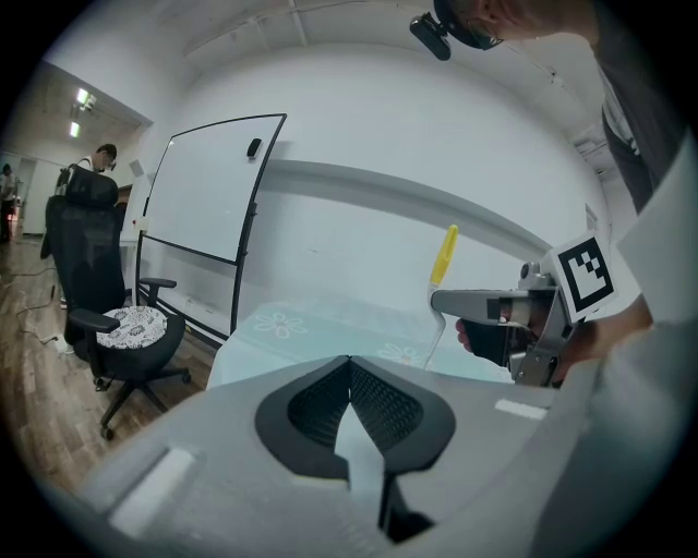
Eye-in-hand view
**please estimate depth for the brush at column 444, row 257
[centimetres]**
approx. 19.0 centimetres

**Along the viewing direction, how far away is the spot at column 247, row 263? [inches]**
approx. 42.6 inches

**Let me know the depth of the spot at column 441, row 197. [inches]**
approx. 35.1 inches

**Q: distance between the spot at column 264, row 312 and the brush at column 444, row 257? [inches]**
approx. 21.1 inches

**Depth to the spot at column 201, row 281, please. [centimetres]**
approx. 112.2 centimetres

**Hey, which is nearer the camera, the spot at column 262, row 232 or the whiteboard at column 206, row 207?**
the whiteboard at column 206, row 207

